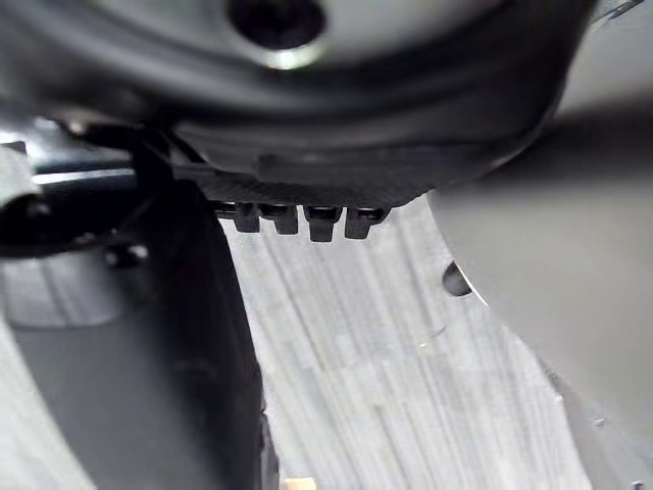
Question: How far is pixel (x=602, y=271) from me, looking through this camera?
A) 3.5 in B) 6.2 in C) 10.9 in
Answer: A

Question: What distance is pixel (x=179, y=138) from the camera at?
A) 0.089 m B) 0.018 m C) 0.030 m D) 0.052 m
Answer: D

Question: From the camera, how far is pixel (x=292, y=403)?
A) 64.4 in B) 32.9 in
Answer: B

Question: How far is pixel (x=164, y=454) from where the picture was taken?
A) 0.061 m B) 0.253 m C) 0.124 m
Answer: A

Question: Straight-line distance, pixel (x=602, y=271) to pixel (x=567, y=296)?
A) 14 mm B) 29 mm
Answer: A

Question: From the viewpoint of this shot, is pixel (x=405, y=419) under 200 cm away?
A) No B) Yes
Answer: B

